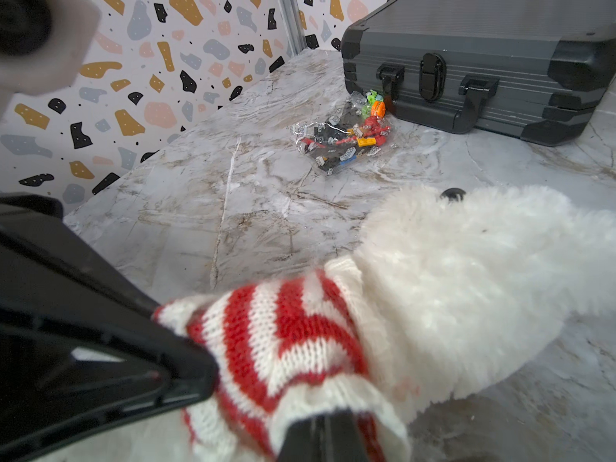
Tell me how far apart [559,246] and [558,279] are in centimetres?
1.3

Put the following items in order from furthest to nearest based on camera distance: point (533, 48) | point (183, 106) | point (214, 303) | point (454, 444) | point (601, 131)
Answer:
point (183, 106) > point (601, 131) > point (533, 48) > point (454, 444) > point (214, 303)

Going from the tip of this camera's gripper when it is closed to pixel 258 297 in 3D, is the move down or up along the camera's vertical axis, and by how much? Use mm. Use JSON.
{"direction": "up", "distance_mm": 28}

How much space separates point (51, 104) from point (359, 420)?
657mm

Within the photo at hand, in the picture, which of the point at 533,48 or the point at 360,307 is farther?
the point at 533,48

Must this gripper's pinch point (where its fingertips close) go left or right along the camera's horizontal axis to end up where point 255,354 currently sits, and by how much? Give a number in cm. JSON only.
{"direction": "left", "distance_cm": 2.0}

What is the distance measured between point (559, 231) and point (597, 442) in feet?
0.466

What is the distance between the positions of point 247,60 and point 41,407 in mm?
736

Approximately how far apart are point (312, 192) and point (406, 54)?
8.23 inches

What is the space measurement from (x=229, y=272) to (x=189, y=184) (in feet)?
0.669

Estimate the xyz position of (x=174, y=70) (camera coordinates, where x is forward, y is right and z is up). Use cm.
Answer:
(56.8, -28.4, 32.1)

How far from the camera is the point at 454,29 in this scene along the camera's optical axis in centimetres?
29.9

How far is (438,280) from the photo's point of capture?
114 millimetres

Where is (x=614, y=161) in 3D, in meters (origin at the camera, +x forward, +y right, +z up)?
(0.249, 0.314, 0.067)

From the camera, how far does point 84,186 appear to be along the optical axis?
1.780ft

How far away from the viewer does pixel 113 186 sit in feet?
1.652

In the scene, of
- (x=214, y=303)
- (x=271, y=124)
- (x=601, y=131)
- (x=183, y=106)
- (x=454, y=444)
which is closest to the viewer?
(x=214, y=303)

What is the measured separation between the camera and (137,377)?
0.091 m

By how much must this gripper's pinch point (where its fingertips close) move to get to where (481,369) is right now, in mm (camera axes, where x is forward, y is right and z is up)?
(15, 71, -7)

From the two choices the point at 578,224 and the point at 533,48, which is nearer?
the point at 578,224

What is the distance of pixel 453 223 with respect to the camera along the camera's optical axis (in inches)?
4.93

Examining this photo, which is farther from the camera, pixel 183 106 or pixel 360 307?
pixel 183 106

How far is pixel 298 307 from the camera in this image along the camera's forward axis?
0.284ft

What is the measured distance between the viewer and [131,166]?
0.582m

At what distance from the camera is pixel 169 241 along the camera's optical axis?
14.36 inches

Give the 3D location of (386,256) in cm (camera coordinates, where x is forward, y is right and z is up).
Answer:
(13.1, 4.0, -1.2)

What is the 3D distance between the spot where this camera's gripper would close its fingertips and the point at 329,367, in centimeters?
2.6
